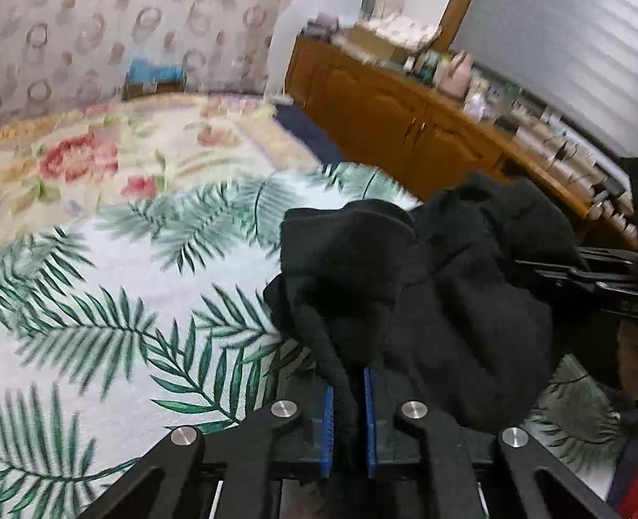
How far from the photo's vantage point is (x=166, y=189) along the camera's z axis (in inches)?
27.16

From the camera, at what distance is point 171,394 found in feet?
0.535

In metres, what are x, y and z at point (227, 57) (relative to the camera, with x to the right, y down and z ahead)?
(-0.546, -1.141, 1.563)

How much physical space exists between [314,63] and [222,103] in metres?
0.843

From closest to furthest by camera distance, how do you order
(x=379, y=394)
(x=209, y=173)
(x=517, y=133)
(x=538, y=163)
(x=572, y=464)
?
(x=379, y=394) → (x=572, y=464) → (x=209, y=173) → (x=538, y=163) → (x=517, y=133)

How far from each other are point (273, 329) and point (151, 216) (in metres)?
0.148

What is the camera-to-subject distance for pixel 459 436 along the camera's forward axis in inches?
2.53

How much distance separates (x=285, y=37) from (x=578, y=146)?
1722 millimetres

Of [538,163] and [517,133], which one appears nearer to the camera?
[538,163]

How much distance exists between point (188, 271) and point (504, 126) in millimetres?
1469

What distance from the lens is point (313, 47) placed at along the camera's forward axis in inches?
65.02

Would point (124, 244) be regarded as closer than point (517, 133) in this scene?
Yes

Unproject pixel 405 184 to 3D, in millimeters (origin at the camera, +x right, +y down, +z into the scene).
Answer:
(379, -337, 1392)

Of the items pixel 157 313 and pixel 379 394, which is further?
pixel 157 313

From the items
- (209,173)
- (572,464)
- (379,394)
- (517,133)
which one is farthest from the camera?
(517,133)

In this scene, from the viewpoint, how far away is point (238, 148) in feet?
2.972

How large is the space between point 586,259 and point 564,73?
1504 mm

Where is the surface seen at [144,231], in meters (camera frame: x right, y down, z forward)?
(-0.144, -0.023, 0.241)

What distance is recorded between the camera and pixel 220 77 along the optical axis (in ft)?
5.331

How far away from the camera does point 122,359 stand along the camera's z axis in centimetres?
16.7

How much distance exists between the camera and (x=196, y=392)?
0.169m

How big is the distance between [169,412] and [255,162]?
0.803 meters

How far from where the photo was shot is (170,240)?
24.3cm
